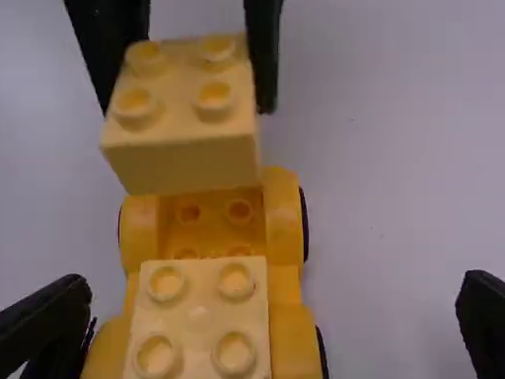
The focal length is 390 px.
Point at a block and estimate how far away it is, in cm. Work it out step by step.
Position in the image: (200, 323)
Edges: (132, 320), (268, 320)
Size in pixels = 268 - 132 = 136 px
Physical size: about 3.1 cm
Depth = focal length * physical size / size in pixels = 390 * 3.1 / 136 = 8.9 cm
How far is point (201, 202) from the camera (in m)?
0.13
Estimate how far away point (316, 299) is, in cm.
13.0
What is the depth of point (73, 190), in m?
0.16
